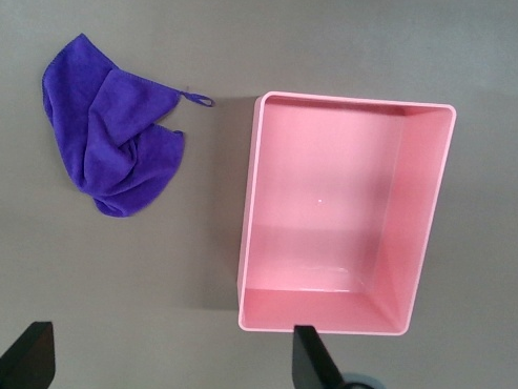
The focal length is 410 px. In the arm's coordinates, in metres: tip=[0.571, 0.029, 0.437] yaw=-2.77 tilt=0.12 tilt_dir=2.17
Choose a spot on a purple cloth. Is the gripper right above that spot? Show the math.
Purple cloth: pixel (121, 157)
Going straight down, the gripper lands at: (185, 156)
Gap right in the picture: about -0.087 m
Gap up in the picture: about 0.006 m
Picture right, in the arm's axes = (cos(yaw), sin(yaw)) = (cos(-2.77), sin(-2.77)) = (-0.932, -0.363)
Picture up, in the arm's axes = (-sin(yaw), cos(yaw)) = (0.363, -0.932)
Move = gap right * picture right + gap up * picture up = -0.087 * (-0.932, -0.363) + 0.006 * (0.363, -0.932) = (0.083, 0.026) m
Target = tip + move = (0.571, 0.029) + (0.083, 0.026) = (0.654, 0.055) m
Length of the move = sqrt(0.083^2 + 0.026^2) = 0.087 m
Lined up (within 0.02 m)? 0.087 >= 0.02, so no
